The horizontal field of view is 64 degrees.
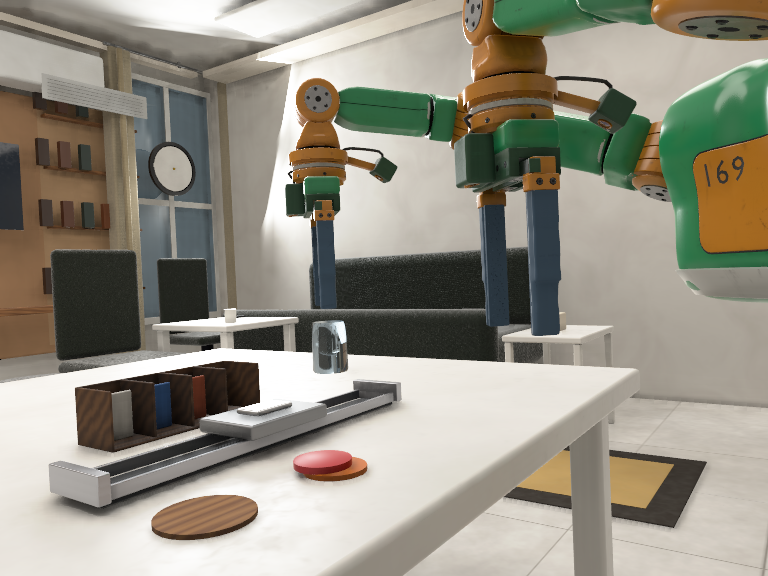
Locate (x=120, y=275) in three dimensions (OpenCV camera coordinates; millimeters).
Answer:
(-1707, -81, 4007)

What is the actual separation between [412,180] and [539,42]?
4.895 m

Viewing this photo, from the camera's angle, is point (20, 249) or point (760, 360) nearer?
point (760, 360)

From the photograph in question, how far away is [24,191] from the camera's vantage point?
508.0cm

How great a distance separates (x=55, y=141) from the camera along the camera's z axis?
5298mm

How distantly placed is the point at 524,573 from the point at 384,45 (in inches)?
181.36

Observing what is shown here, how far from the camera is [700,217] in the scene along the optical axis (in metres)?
0.555

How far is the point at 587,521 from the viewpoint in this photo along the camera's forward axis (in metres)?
1.303

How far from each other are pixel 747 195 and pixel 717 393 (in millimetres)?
4084

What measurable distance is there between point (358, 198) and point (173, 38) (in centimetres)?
224.1

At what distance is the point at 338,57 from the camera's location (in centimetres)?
568.3

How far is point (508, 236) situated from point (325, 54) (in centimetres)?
252.0

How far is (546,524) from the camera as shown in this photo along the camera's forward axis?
2.280m

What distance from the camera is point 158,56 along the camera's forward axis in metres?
6.091

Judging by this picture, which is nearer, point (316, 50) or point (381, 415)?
point (381, 415)

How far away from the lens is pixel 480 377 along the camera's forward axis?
131.9 cm

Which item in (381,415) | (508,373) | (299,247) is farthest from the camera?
(299,247)

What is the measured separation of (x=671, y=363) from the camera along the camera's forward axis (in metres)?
4.191

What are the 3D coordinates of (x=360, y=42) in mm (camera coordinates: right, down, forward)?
(-210, -2196, 5535)

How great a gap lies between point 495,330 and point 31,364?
3979 millimetres

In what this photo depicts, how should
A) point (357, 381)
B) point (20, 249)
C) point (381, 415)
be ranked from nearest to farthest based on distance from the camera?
point (381, 415) → point (357, 381) → point (20, 249)

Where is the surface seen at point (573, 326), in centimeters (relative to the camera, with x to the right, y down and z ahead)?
(114.3, 23.2, 373.2)
